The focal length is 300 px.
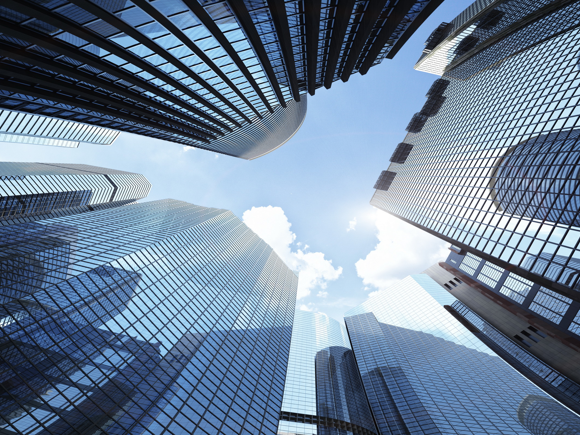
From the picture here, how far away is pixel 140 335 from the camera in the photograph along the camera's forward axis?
34.6 metres

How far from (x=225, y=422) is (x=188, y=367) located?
23.8 ft

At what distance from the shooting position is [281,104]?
4471cm

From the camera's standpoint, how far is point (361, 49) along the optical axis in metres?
34.0

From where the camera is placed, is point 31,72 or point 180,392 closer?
point 31,72

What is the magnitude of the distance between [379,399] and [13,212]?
327 feet

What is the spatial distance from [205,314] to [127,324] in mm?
15277

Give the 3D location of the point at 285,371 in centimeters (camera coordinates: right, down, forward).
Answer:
(-61, 2913, 5745)

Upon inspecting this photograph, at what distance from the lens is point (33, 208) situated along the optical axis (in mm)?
83748

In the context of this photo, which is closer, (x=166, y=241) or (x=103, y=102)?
(x=103, y=102)

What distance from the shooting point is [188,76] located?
2886 cm

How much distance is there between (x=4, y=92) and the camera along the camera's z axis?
91.2 feet

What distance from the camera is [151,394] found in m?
29.7

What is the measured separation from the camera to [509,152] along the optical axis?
39888mm

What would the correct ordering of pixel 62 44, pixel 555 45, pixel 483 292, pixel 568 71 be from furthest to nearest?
pixel 483 292
pixel 555 45
pixel 568 71
pixel 62 44

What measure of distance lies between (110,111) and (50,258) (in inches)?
690

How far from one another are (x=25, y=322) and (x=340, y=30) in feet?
113

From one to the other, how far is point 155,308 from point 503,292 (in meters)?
73.6

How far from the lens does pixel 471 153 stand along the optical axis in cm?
4989

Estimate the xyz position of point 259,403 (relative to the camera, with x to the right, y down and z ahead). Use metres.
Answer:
(-3.97, 24.76, 40.74)

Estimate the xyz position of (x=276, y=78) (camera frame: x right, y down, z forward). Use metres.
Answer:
(-1.44, -16.87, 36.90)

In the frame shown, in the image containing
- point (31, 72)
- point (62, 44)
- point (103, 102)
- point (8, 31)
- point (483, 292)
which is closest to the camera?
point (8, 31)

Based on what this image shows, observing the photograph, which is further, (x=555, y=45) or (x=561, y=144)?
(x=555, y=45)
